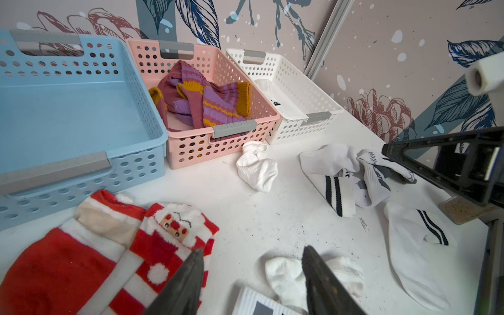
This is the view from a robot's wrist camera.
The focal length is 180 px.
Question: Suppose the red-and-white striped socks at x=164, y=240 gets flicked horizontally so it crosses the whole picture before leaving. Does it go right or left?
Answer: right

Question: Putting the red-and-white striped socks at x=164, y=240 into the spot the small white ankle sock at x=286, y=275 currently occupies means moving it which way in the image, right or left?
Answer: right

